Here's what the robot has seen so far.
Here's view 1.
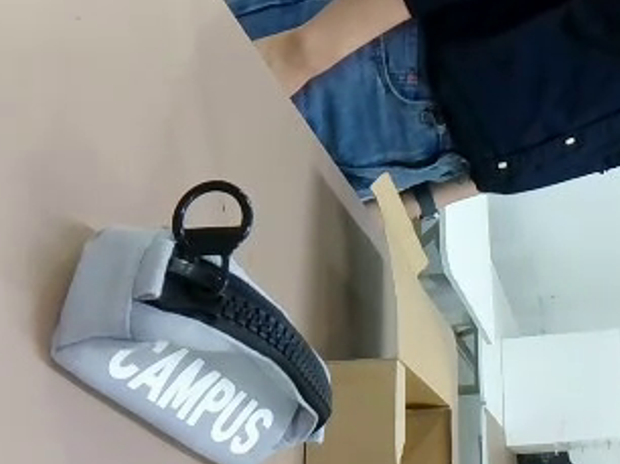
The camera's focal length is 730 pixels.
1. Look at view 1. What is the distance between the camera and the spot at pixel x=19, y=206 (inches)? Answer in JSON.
{"value_in": 13.7}
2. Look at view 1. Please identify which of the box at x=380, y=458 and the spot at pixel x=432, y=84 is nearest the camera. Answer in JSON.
{"value": "box at x=380, y=458"}
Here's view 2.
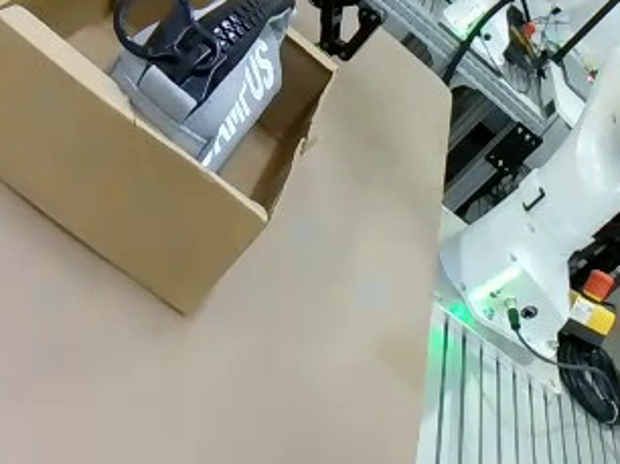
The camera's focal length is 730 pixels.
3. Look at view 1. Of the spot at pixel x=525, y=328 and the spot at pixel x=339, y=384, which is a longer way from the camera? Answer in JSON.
{"value": "spot at pixel x=525, y=328"}
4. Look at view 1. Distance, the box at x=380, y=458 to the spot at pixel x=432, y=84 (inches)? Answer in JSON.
{"value_in": 17.7}
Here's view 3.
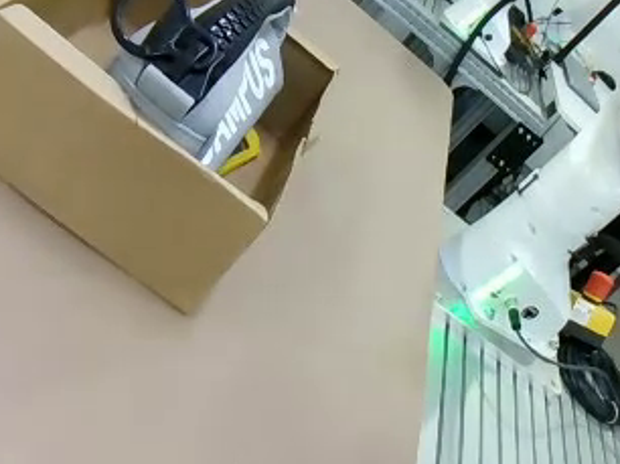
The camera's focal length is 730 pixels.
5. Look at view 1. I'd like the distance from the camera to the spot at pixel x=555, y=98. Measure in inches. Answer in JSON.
{"value_in": 31.9}
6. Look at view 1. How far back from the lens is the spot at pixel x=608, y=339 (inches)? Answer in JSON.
{"value_in": 92.2}
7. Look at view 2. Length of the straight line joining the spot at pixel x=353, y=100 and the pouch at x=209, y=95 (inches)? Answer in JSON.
{"value_in": 16.2}
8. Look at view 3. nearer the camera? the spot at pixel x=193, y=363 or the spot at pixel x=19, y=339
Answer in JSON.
{"value": "spot at pixel x=19, y=339"}
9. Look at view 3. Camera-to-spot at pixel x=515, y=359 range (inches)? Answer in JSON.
{"value_in": 35.6}
